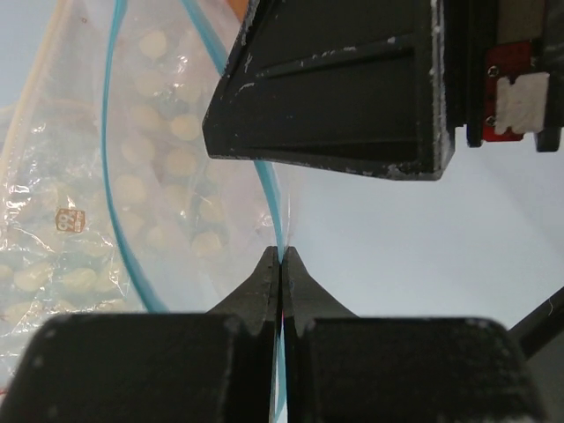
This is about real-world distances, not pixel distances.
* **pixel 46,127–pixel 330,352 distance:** 0.380 m
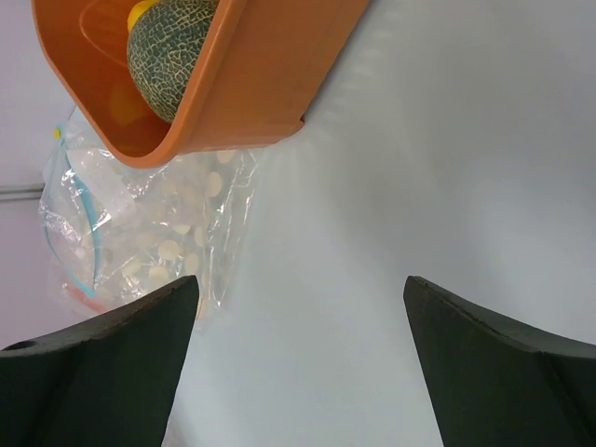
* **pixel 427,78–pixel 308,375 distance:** 0.338 m
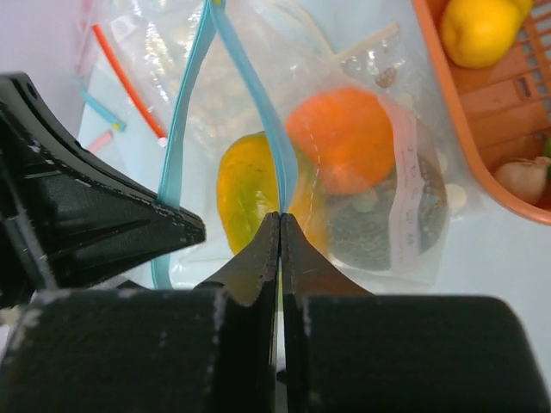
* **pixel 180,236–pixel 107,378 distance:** 0.164 m
